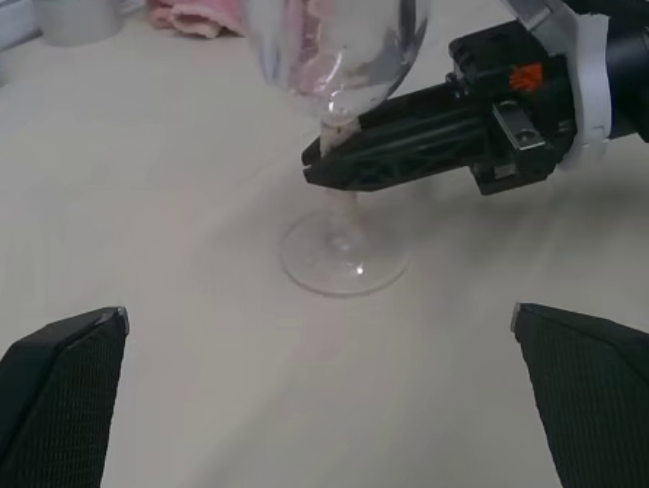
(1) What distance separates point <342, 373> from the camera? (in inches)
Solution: 9.3 in
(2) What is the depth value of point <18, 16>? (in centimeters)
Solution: 58.5 cm
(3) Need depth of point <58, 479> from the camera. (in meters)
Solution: 0.067 m
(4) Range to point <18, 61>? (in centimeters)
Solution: 55.7 cm
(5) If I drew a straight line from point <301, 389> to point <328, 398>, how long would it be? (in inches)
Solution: 0.4 in
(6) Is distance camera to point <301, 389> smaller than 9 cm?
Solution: Nope
